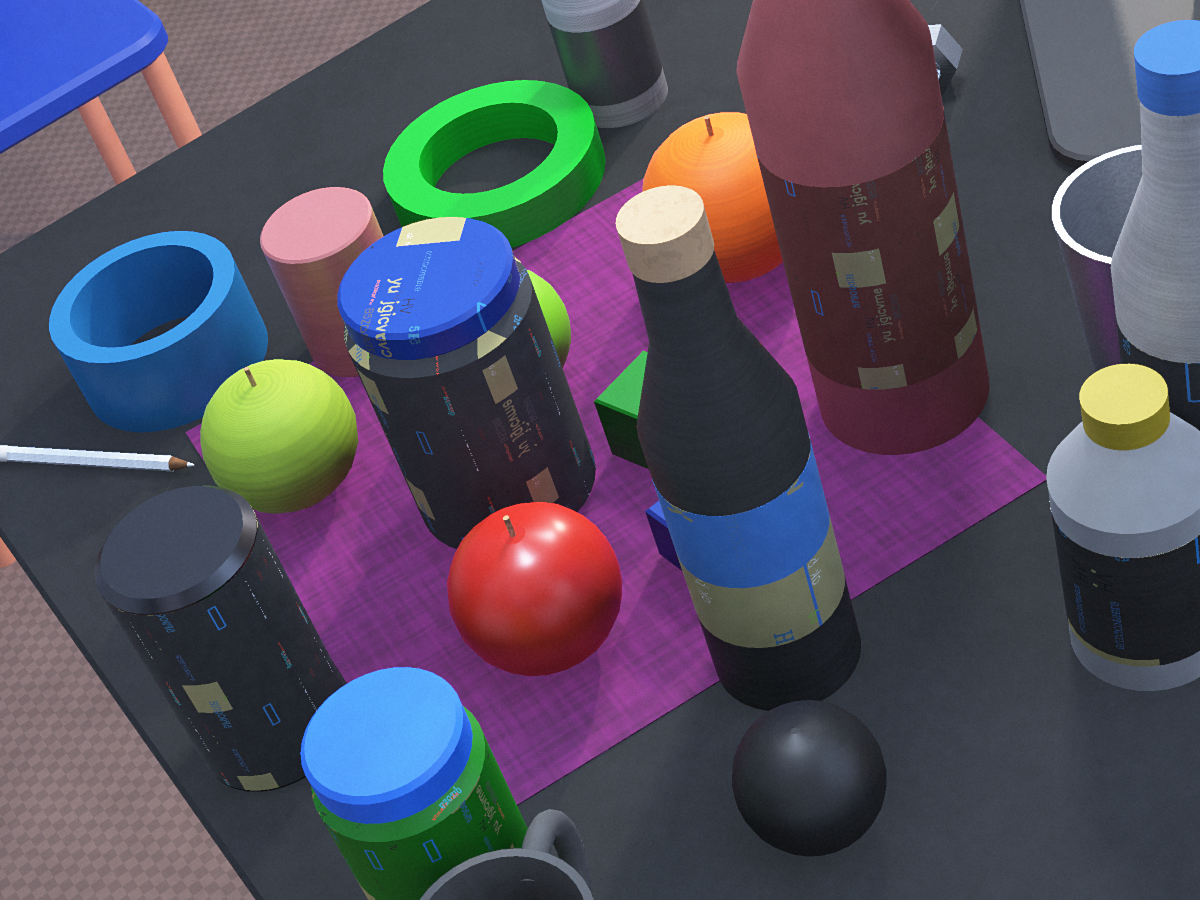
How far does the camera sit from the spot at <528, 106>?
1: 1151 mm
2: 2289 mm
Answer: 1
How far off is the pencil at pixel <92, 458> from the jar at pixel <463, 374>?
1: 141 mm
2: 272 mm
Answer: 2
Checking: how far is the pencil at pixel <92, 458> from my camera right now?
1: 1059 mm
2: 626 mm
3: 1790 mm
4: 3026 mm
Answer: 1
Okay, how far behind the jar at pixel <463, 374> does the spot at <309, 58> sit?
1: 4534 mm
2: 3026 mm
3: 1348 mm
4: 2019 mm
Answer: 4
Is it the case that the spot at <303, 246> lies farther from the camera than the spot at <310, 762>?
1: No
2: Yes
Answer: 2
How far off is the spot at <578, 443> from whoever took this picture?
1: 2005 mm
2: 207 mm
3: 941 mm
4: 442 mm
Answer: 3
